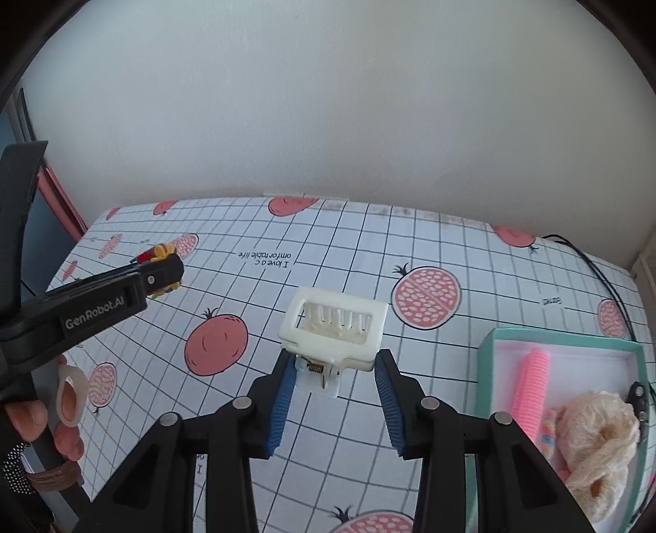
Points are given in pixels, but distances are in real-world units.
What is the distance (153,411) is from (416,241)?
0.986ft

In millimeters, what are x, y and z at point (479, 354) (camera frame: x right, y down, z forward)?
(112, 49, 166)

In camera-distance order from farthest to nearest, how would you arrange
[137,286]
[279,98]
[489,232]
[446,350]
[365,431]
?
[279,98] > [489,232] > [446,350] > [365,431] > [137,286]

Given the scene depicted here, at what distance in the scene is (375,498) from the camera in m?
0.12

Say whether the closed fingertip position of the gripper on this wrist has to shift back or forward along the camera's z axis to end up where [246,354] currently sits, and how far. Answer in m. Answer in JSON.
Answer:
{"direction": "forward", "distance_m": 0.064}

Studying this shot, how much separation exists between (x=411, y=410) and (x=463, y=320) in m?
0.14

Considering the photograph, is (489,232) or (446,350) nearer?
(446,350)

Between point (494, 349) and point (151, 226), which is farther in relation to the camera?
point (151, 226)

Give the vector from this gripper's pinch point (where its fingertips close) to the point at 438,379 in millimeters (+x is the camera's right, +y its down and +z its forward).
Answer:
(75, 27, 33)

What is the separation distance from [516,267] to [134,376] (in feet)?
1.32

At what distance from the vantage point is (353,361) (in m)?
0.10

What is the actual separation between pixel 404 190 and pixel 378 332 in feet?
0.94

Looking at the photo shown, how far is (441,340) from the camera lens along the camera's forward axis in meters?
0.18

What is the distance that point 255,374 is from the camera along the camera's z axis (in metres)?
0.18

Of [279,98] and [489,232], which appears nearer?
[489,232]

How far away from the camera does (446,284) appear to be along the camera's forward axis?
8.19 inches

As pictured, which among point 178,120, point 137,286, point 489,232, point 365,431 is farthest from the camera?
point 178,120

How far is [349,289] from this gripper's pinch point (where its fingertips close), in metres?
0.10

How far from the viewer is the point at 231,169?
1.286ft

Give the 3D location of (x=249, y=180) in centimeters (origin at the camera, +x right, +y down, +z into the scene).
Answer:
(-14.7, -19.6, 40.2)

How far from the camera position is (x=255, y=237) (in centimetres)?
27.7

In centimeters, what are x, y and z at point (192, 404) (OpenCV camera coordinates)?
(-11.5, 9.3, 16.9)

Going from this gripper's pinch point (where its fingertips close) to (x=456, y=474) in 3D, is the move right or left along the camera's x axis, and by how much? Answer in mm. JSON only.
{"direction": "right", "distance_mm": 29}

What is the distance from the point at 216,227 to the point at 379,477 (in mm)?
324

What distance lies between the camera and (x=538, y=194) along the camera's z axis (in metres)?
0.24

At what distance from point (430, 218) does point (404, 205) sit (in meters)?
0.10

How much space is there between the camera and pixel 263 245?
266 millimetres
